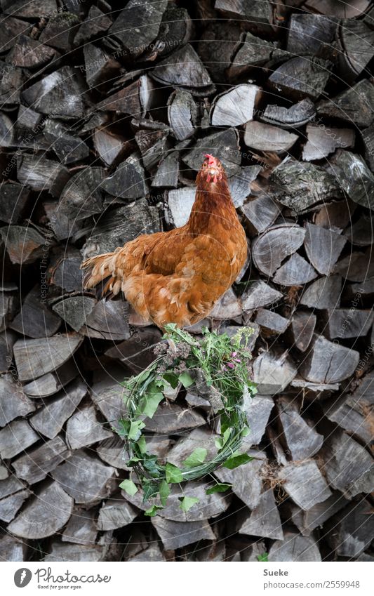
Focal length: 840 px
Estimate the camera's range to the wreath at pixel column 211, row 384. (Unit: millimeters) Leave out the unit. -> 1482
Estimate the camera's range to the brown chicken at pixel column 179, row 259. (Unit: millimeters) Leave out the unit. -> 1540
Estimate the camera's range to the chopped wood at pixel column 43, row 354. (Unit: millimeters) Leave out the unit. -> 1654
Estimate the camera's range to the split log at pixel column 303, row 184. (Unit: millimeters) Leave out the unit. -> 1622
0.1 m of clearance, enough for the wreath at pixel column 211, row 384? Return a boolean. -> False
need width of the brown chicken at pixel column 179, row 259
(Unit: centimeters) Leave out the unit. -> 16.6
